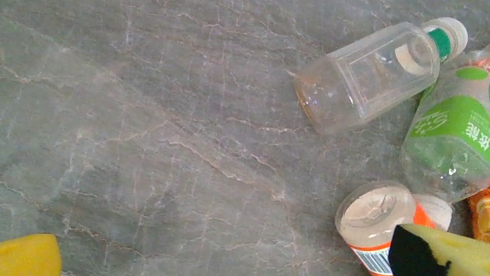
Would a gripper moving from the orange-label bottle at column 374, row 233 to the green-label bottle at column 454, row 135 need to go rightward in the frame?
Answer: Yes
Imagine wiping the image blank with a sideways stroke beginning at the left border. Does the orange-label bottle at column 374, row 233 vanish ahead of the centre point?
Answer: No
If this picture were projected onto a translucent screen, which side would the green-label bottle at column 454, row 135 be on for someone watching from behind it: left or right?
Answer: Left
